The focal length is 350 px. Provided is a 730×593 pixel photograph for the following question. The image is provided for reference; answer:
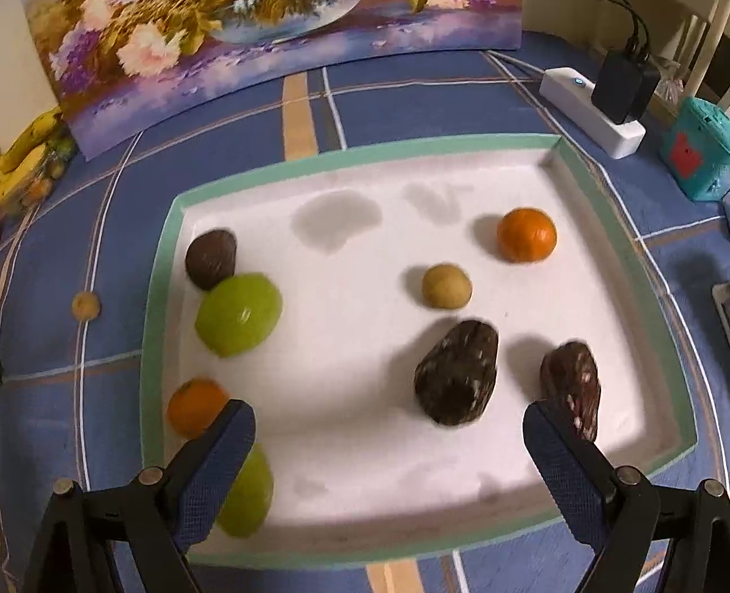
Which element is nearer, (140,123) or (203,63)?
(203,63)

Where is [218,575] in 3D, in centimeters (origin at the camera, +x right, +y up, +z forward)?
(-8.5, -15.3, 13.3)

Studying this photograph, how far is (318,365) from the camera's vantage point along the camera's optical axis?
0.181 m

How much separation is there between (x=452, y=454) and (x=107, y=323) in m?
0.254

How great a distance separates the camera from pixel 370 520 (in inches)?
5.67

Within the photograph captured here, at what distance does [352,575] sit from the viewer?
132 millimetres

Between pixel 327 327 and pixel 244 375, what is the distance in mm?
54

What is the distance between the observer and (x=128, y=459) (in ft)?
0.545

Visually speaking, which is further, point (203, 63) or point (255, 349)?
point (203, 63)

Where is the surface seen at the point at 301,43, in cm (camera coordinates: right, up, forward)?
(-7.4, 27.6, 30.0)

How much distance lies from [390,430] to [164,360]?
136 millimetres

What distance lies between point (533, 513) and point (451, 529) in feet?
0.133

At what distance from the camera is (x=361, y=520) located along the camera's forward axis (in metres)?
0.144

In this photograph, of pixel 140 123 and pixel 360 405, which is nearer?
pixel 360 405

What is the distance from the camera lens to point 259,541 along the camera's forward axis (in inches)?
5.58

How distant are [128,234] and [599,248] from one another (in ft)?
1.192

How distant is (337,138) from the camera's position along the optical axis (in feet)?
0.827

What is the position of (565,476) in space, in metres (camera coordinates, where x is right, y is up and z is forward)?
(0.052, -0.047, 0.070)

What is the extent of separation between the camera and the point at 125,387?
0.617ft

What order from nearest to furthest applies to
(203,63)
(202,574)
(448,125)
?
1. (202,574)
2. (448,125)
3. (203,63)

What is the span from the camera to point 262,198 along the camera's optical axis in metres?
0.231

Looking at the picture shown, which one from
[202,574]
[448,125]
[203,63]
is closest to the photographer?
[202,574]

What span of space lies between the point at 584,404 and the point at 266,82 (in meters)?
0.414
